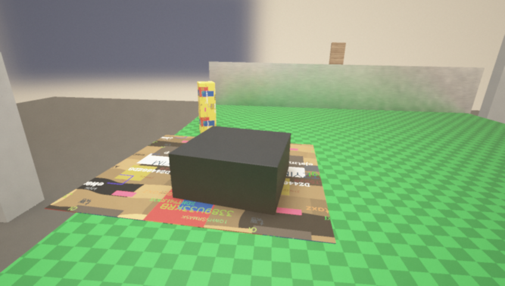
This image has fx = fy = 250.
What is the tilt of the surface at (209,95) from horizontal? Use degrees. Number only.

90

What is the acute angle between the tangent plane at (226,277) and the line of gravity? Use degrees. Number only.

90

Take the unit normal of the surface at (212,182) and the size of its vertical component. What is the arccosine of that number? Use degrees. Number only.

90

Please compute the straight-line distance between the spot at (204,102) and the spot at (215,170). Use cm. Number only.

37

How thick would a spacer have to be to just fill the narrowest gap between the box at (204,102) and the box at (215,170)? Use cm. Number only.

18

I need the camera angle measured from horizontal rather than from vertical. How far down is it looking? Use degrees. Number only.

19

